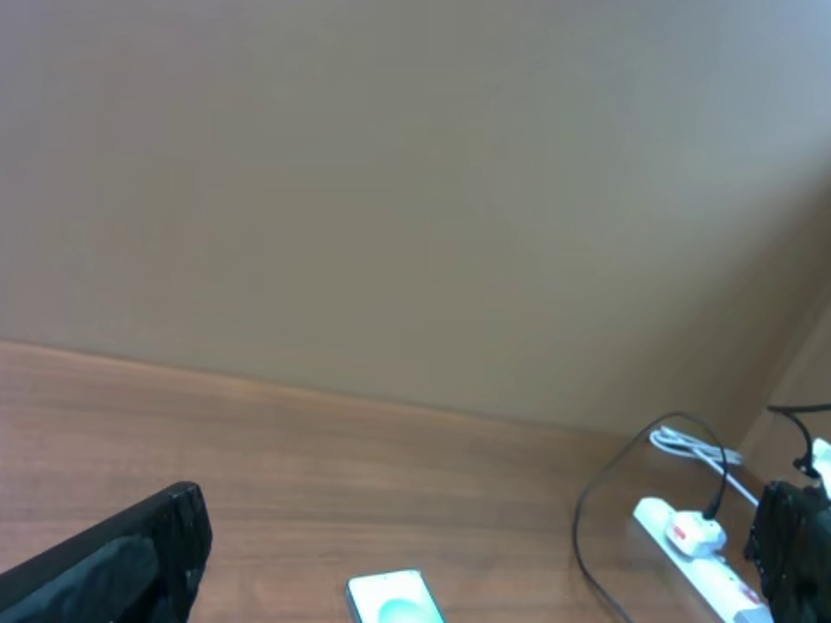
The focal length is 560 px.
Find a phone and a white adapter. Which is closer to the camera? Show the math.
Phone: at (390, 596), depth ≈ 44.5 cm
White adapter: at (695, 533), depth ≈ 64.4 cm
Depths: 44.5 < 64.4
Closer: phone
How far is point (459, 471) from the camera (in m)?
0.664
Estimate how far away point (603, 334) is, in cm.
84.1
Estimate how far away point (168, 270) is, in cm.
58.0
